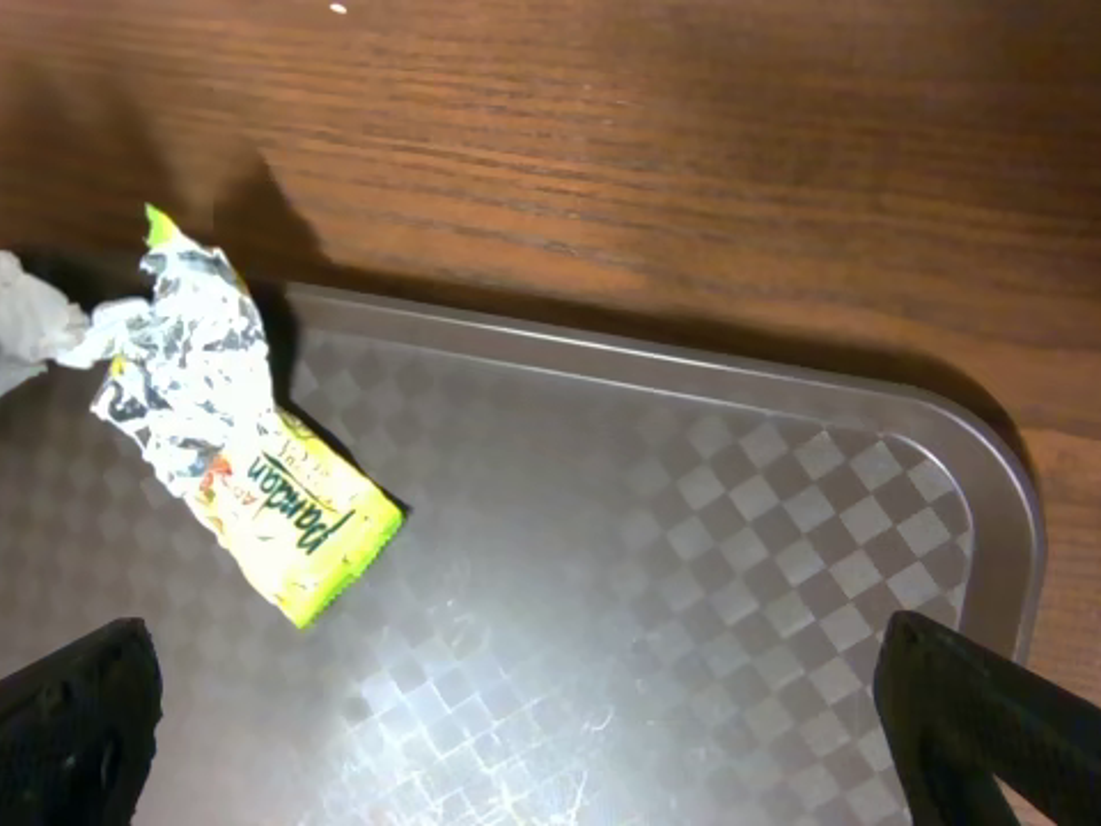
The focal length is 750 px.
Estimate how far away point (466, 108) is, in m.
0.272
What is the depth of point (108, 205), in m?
0.304
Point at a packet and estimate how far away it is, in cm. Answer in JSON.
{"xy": [290, 496], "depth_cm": 27.2}
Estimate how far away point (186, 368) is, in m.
0.270
